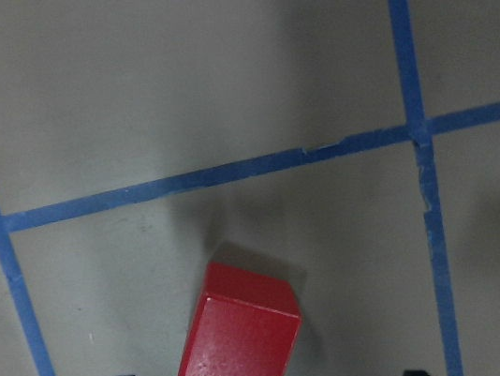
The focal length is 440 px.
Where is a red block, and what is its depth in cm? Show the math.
Pixel: (240, 345)
Opposite edges: (191, 320), (292, 349)
Span in the image = sqrt((292 - 191)^2 + (349 - 320)^2) = 105 px
Physical span: about 5.1 cm
Distance from the camera = focal length * physical span / span in the image = 440 * 5.1 / 105 = 21.4 cm
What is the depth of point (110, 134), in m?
0.24
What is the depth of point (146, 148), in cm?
23.8
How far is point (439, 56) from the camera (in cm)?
22.8
